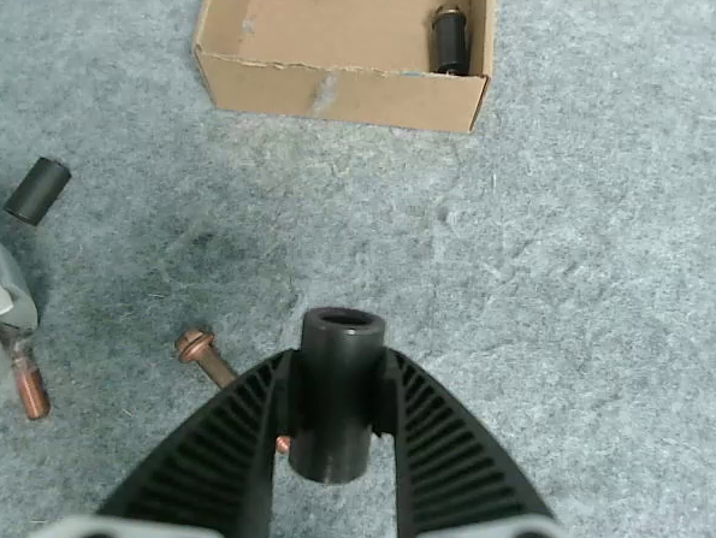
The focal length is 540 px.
How far is the surface at (474, 158) from where the picture was taken (metres)? 0.31 m.
What's the distance to the surface at (645, 391) from the camera position (metres)? 0.26 m.
Find the depth of the surface at (77, 441). (in metres) 0.26 m.
Report the depth value at the surface at (175, 396). (in metres) 0.27 m.
Tell me which of the surface at (416, 40) and the surface at (313, 293) sits nearer to the lens. The surface at (313, 293).
depth from camera for the surface at (126, 237)
(in metres) 0.29 m.
